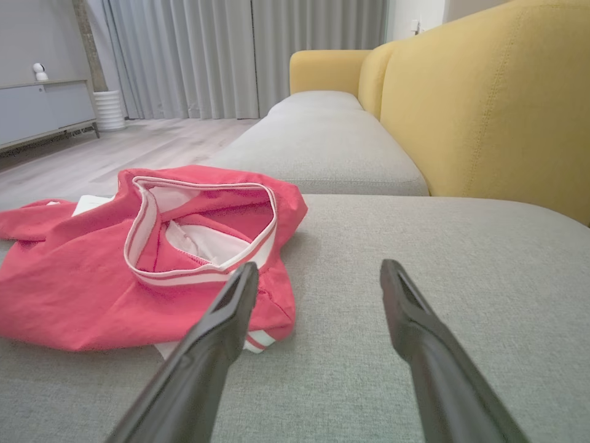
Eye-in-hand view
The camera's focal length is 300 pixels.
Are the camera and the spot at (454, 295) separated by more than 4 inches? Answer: yes
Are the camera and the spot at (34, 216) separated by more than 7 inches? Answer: yes
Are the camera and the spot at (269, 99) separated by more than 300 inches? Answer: no
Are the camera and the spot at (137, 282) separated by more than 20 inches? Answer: no
